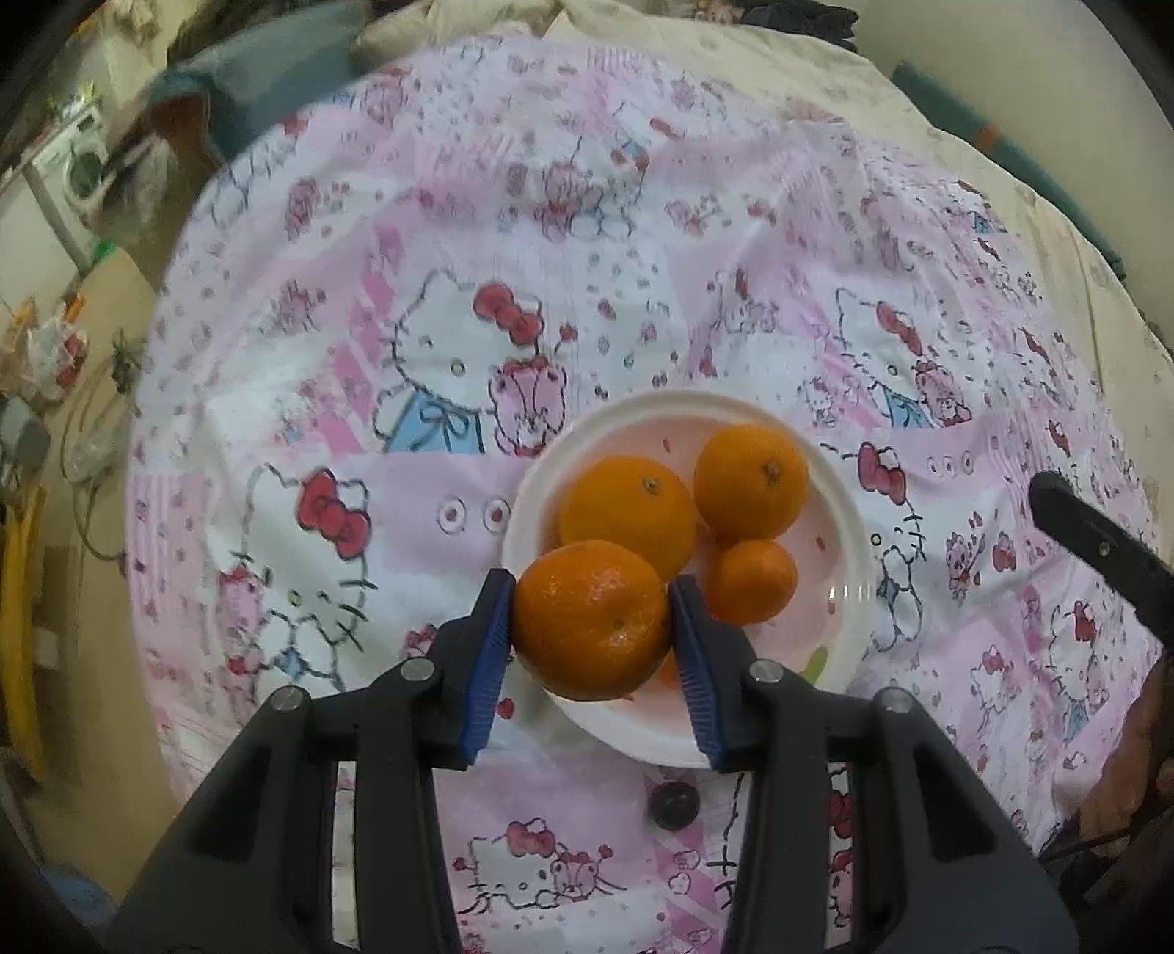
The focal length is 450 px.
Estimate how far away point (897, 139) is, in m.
0.562
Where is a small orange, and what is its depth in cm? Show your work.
Position in the image: (588, 604)
Opposite edges: (512, 620), (668, 620)
Size in pixels = 668 − 512 = 156 px
True size ≈ 3.7 cm
Distance = focal length × true size / size in pixels = 450 × 3.7 / 156 = 10.7 cm
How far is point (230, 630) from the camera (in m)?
0.160
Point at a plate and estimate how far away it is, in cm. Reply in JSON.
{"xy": [662, 425], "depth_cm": 24.6}
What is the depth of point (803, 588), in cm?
22.9
